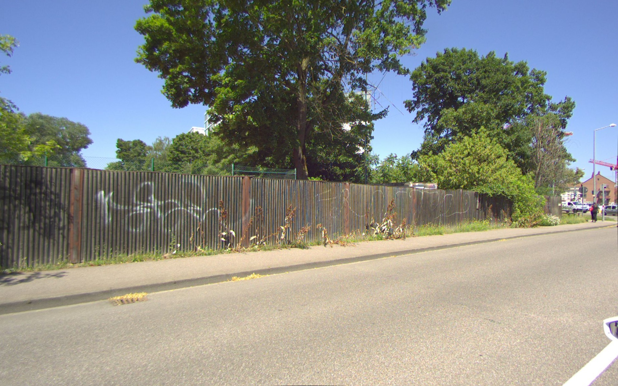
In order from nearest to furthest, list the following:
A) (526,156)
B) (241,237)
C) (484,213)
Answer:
(241,237)
(484,213)
(526,156)

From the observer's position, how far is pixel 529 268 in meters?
7.25

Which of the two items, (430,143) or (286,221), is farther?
(430,143)

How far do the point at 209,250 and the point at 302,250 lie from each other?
98.7 inches

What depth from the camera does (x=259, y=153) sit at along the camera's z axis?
20863mm

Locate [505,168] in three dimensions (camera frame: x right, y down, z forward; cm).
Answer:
(1334, -178, 2177)

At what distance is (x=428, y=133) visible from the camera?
2890 centimetres

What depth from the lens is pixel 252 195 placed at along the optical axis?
31.0 feet

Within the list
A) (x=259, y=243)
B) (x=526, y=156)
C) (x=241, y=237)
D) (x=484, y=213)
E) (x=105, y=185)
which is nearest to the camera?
(x=105, y=185)

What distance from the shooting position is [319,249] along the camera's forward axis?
926cm

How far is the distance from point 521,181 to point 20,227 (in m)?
23.6

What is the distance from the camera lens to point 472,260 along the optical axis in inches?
325

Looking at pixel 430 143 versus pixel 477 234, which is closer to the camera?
pixel 477 234

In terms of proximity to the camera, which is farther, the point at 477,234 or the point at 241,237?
the point at 477,234

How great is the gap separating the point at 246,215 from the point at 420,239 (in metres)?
6.46

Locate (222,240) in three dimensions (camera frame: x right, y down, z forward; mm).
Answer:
(-2496, 1229, 8900)

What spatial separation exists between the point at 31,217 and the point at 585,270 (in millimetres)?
11869

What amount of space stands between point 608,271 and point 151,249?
1050cm

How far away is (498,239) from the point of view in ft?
42.0

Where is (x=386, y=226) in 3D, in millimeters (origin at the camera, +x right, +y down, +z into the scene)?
(2942, 1191, 12372)

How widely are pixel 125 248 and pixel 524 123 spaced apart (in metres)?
32.4

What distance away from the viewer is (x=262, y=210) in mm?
9662

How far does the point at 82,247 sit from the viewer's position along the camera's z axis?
7073 millimetres
